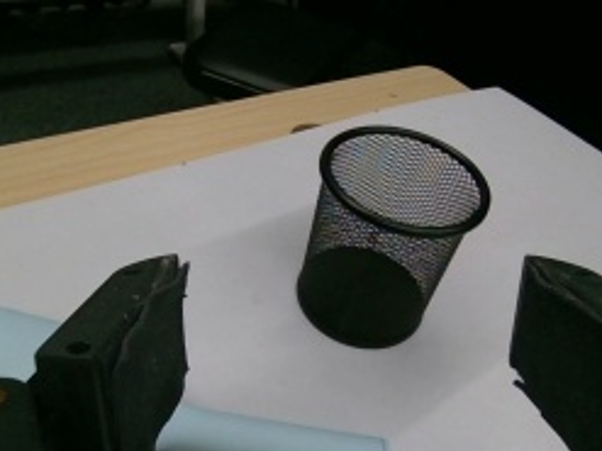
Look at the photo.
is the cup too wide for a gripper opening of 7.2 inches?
no
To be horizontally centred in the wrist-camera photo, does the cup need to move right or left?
left
